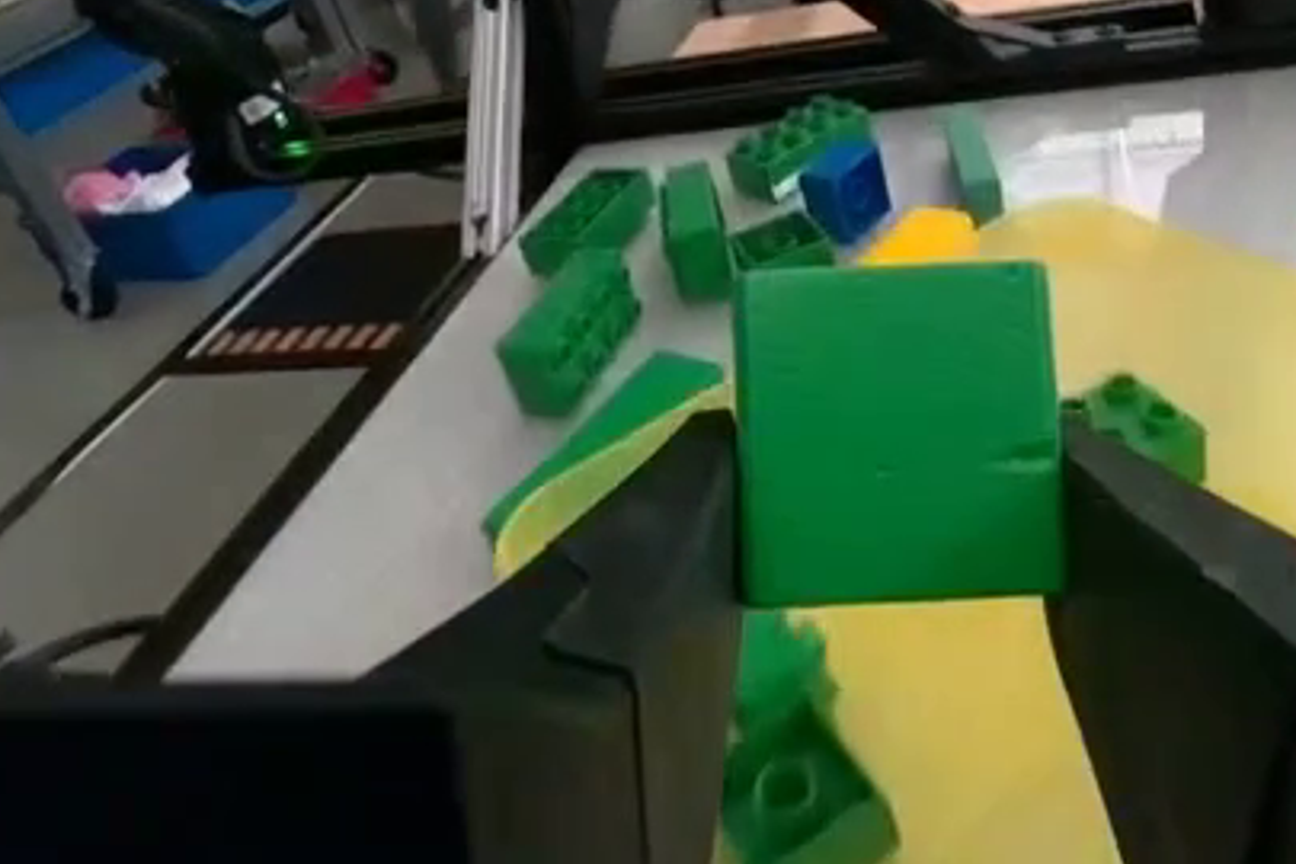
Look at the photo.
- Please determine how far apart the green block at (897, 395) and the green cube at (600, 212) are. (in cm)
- Approximately 37.1 cm.
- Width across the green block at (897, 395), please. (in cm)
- Approximately 2.8 cm.
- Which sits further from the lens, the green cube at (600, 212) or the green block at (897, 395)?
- The green cube.
